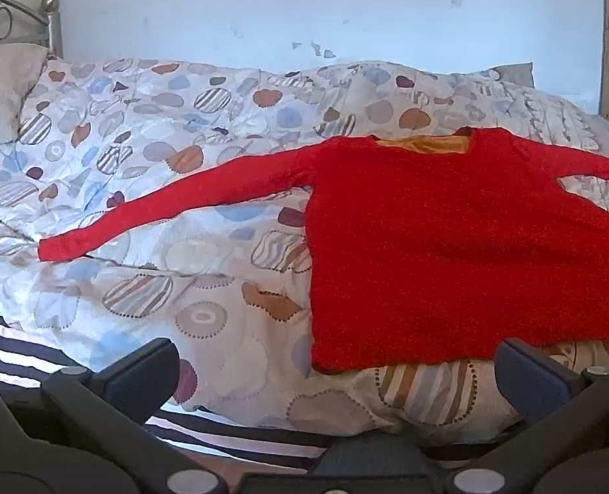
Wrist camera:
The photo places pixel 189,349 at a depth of 450 mm.
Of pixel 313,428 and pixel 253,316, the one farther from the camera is pixel 253,316.
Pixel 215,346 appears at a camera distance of 450 mm.
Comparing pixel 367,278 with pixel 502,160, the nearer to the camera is pixel 367,278.
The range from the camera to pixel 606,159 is 758 mm.
